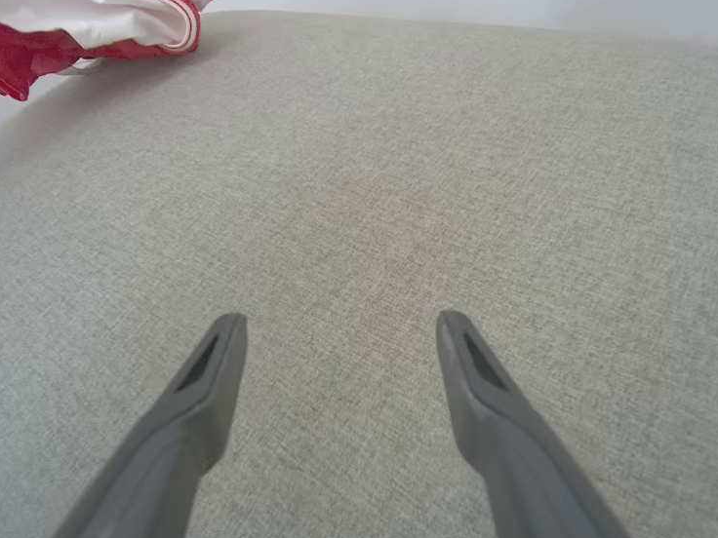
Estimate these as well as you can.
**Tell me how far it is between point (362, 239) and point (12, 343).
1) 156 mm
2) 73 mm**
1) 156 mm

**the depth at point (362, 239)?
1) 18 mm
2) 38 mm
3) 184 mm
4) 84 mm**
3) 184 mm

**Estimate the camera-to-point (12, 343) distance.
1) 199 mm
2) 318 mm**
1) 199 mm

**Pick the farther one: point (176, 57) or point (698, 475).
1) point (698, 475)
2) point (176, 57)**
2) point (176, 57)

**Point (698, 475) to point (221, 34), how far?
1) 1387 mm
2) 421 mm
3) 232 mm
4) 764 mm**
2) 421 mm

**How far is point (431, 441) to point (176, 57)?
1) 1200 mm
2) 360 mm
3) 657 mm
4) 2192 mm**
2) 360 mm

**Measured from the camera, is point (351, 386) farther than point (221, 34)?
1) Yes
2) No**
2) No

